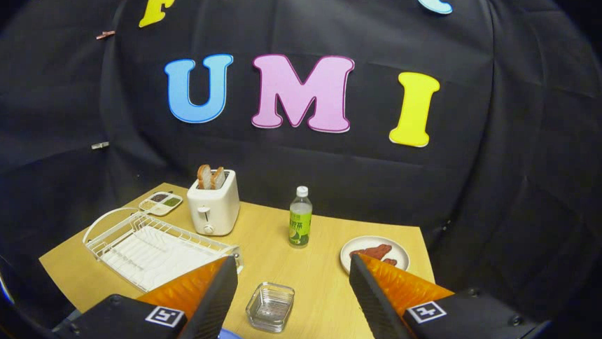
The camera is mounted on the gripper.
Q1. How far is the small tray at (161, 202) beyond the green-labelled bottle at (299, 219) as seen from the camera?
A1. Approximately 0.209 m.

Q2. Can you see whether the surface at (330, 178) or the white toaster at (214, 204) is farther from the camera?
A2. The surface at (330, 178).

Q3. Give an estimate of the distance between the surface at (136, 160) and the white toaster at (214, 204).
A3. Approximately 0.736 m.

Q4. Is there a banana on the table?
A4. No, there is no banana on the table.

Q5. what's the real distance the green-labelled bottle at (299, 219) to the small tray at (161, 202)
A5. Approximately 0.601 m.

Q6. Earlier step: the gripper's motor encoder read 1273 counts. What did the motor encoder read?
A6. The motor encoder read 1273 counts.

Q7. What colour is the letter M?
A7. Pink

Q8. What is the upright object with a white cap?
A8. It is a plastic bottle.

